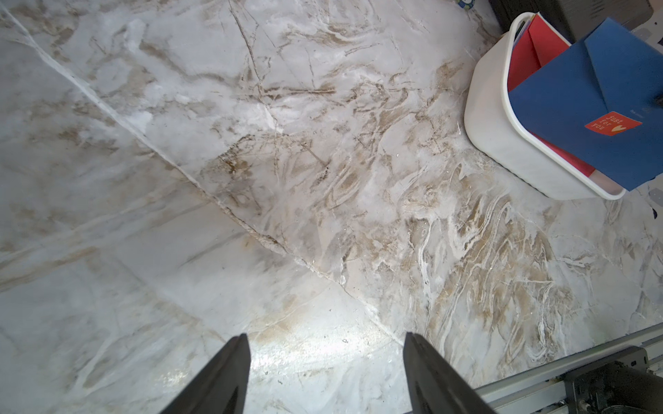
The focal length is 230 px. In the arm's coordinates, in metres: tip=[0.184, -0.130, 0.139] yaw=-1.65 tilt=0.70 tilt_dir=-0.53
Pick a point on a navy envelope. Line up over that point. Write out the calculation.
Navy envelope: pixel (591, 107)
Spot straight below the gripper: (280, 292)
Error right in the picture ≈ 0.322 m
Error up in the picture ≈ 0.183 m
Picture right, in the arm's axes = (cos(yaw), sin(yaw)) = (cos(-1.65), sin(-1.65)) = (-0.079, -0.997)
Picture up, in the arm's axes = (-sin(yaw), cos(yaw)) = (0.997, -0.079)
Move = error right × picture right + error up × picture up = 0.322 × (-0.079, -0.997) + 0.183 × (0.997, -0.079) = (0.157, -0.335) m
Goal = tip + move = (0.184, -0.130) + (0.157, -0.335) = (0.341, -0.465) m
Length of the move = √(0.157² + (-0.335)²) = 0.370 m
Lined up already (within 0.02 m)? 0.370 ≥ 0.02, so no
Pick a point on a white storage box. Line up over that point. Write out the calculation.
White storage box: pixel (491, 118)
Spot straight below the gripper: (280, 292)
Error right in the picture ≈ 0.227 m
Error up in the picture ≈ 0.177 m
Picture right, in the arm's axes = (cos(yaw), sin(yaw)) = (cos(-1.65), sin(-1.65)) = (-0.079, -0.997)
Picture up, in the arm's axes = (-sin(yaw), cos(yaw)) = (0.997, -0.079)
Move = error right × picture right + error up × picture up = 0.227 × (-0.079, -0.997) + 0.177 × (0.997, -0.079) = (0.159, -0.240) m
Goal = tip + move = (0.184, -0.130) + (0.159, -0.240) = (0.343, -0.370) m
Length of the move = √(0.159² + (-0.240)²) = 0.288 m
Lined up already (within 0.02 m)? 0.288 ≥ 0.02, so no
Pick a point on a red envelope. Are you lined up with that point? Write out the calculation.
Red envelope: pixel (530, 50)
Spot straight below the gripper: (280, 292)
Error right in the picture ≈ 0.275 m
Error up in the picture ≈ 0.255 m
Picture right, in the arm's axes = (cos(yaw), sin(yaw)) = (cos(-1.65), sin(-1.65)) = (-0.079, -0.997)
Picture up, in the arm's axes = (-sin(yaw), cos(yaw)) = (0.997, -0.079)
Move = error right × picture right + error up × picture up = 0.275 × (-0.079, -0.997) + 0.255 × (0.997, -0.079) = (0.233, -0.294) m
Goal = tip + move = (0.184, -0.130) + (0.233, -0.294) = (0.417, -0.424) m
Length of the move = √(0.233² + (-0.294)²) = 0.375 m
Lined up (within 0.02 m)? 0.375 ≥ 0.02, so no
